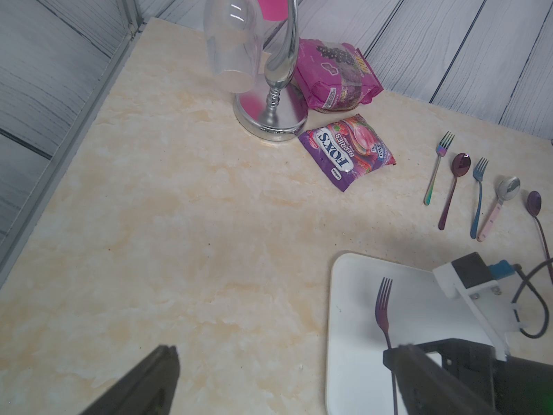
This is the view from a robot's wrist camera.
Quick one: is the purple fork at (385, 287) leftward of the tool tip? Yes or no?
No
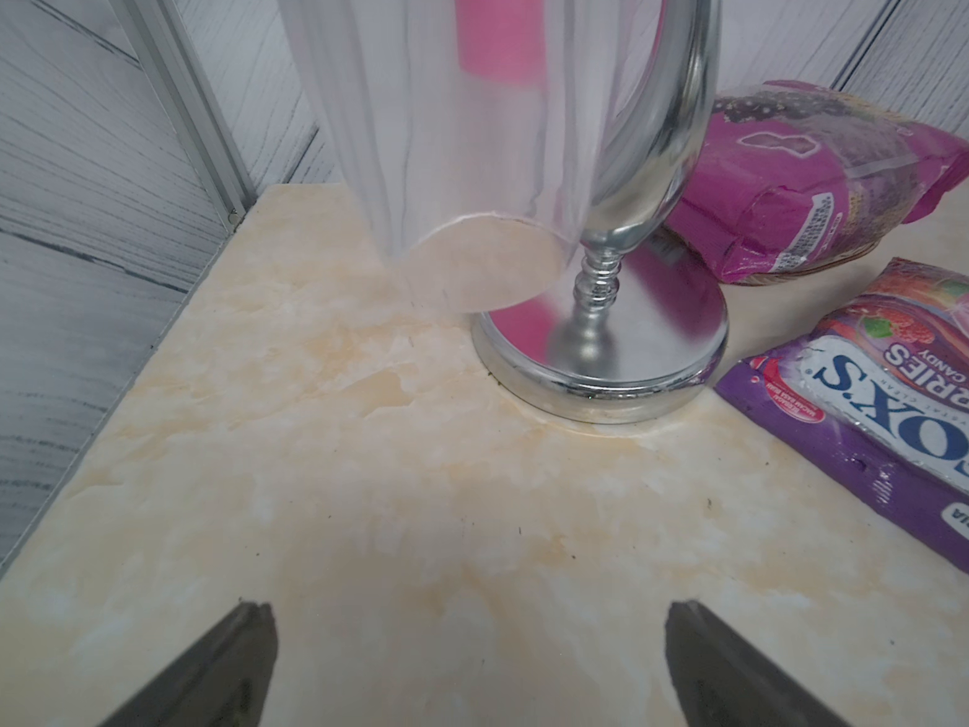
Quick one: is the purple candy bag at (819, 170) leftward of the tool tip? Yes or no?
No
